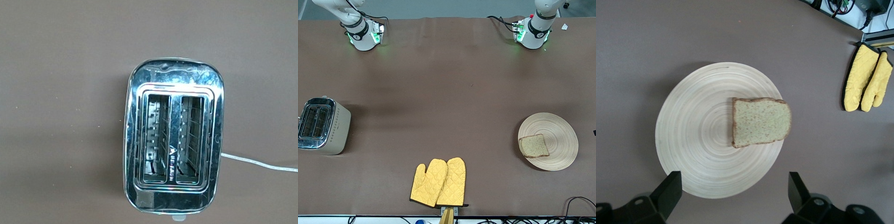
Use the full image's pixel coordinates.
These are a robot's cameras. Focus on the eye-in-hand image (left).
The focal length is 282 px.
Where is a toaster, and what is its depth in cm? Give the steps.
Location: (174, 145)
Edge pixels: (168, 213), (177, 58)
Size in the image = √((177 - 168)² + (213 - 58)²) = 155 px
Real size ≈ 25.2 cm
Distance = focal length · real size / size in the image = 282 · 25.2 / 155 = 45.8 cm
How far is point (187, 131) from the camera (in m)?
0.526
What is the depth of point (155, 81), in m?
0.429
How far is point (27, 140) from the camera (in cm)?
61.6
